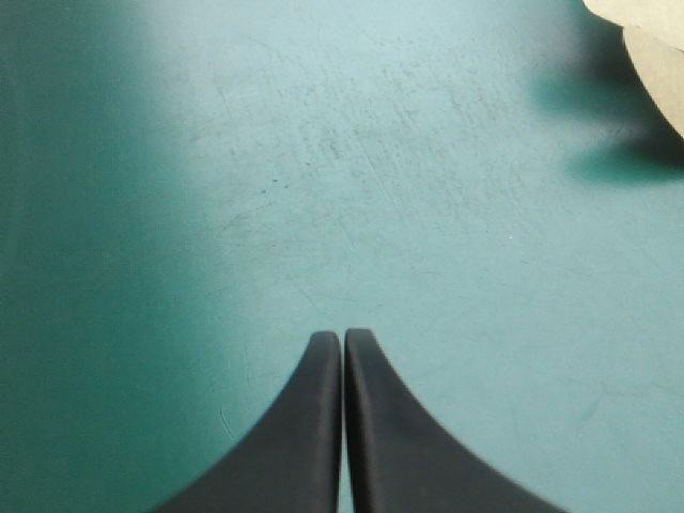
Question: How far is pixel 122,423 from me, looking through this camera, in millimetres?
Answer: Roughly 250 mm.

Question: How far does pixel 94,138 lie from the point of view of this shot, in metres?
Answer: It's about 0.364 m away.

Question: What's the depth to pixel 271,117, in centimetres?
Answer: That's 38.8 cm.

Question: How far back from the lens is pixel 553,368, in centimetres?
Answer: I'd say 27.7 cm.

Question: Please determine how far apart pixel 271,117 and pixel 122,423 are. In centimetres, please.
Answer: Looks like 22.8 cm.

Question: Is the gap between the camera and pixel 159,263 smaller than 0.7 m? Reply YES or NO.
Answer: YES

